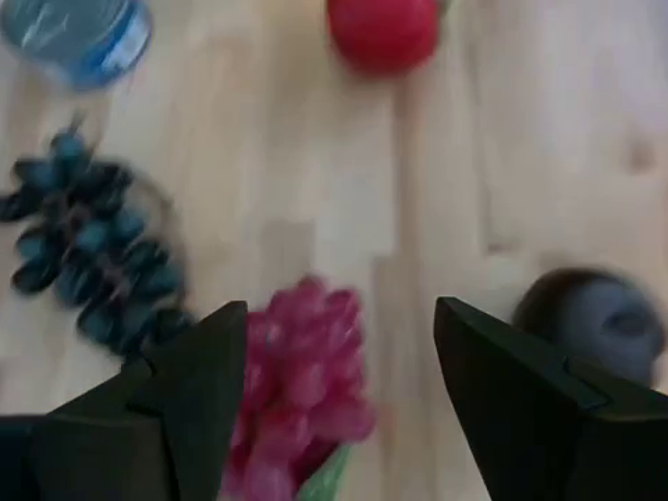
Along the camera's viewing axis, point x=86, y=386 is 23 cm out.
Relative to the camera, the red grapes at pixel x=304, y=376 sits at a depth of 16 cm.
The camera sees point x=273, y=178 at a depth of 26 cm.
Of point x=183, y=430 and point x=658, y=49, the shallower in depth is point x=183, y=430.
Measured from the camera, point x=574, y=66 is 26 cm away.
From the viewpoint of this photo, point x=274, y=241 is 24 cm away.
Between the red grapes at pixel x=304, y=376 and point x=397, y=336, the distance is 7 cm.
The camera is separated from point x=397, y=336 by 22 cm.
